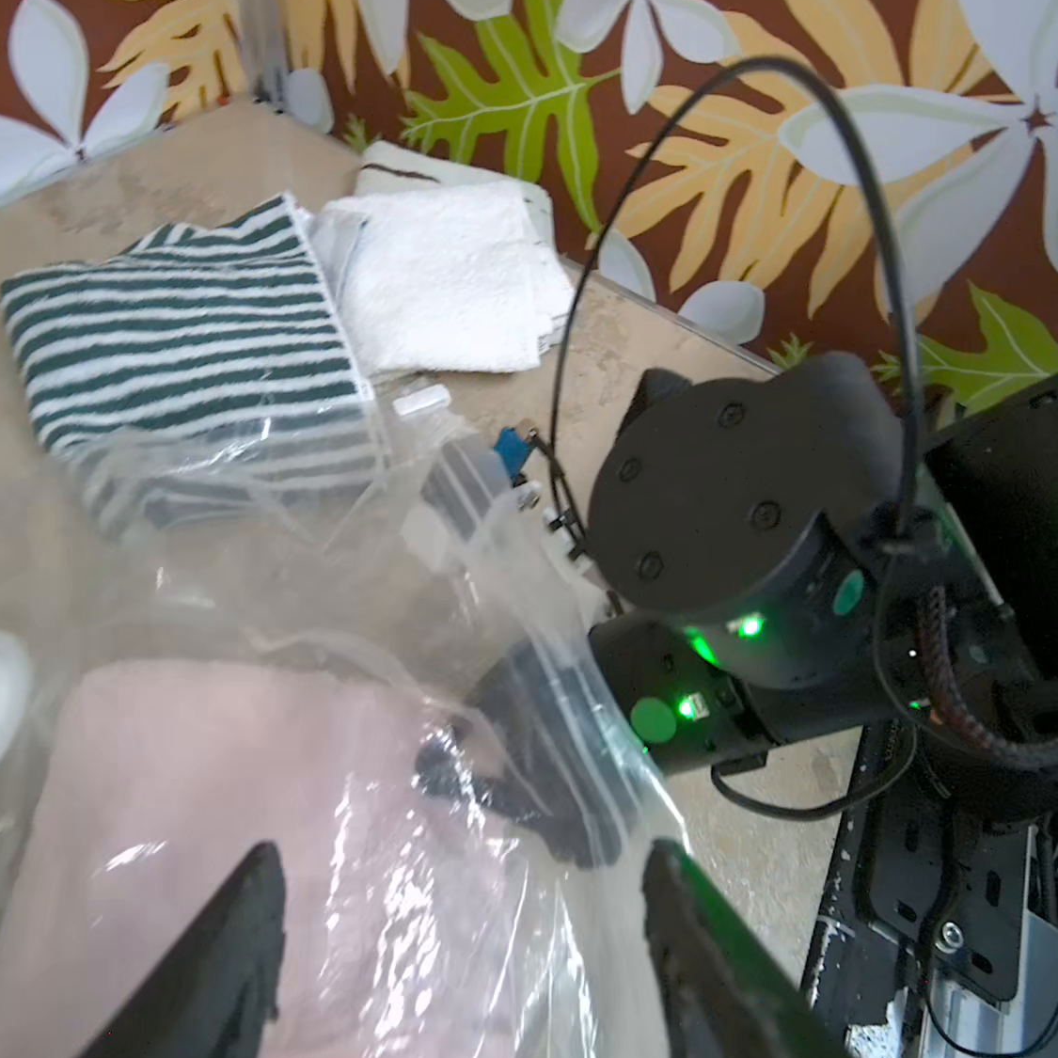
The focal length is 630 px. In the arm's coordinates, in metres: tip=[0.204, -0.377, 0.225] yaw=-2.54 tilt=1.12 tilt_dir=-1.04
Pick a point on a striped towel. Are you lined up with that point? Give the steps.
Striped towel: at (199, 394)
Spot straight below the gripper: (408, 975)
Offset right in the picture ≈ -0.143 m
Offset up in the picture ≈ 0.273 m
Picture right, in the arm's axes = (cos(yaw), sin(yaw)) = (cos(-2.54), sin(-2.54)) = (-0.824, -0.566)
Picture up, in the arm's axes = (-sin(yaw), cos(yaw)) = (0.566, -0.824)
Move = offset right × picture right + offset up × picture up = -0.143 × (-0.824, -0.566) + 0.273 × (0.566, -0.824) = (0.272, -0.144) m
Target = tip + move = (0.204, -0.377) + (0.272, -0.144) = (0.476, -0.521) m
Length of the move = √(0.272² + (-0.144)²) = 0.308 m
Lined up (within 0.02 m)? 0.308 ≥ 0.02, so no
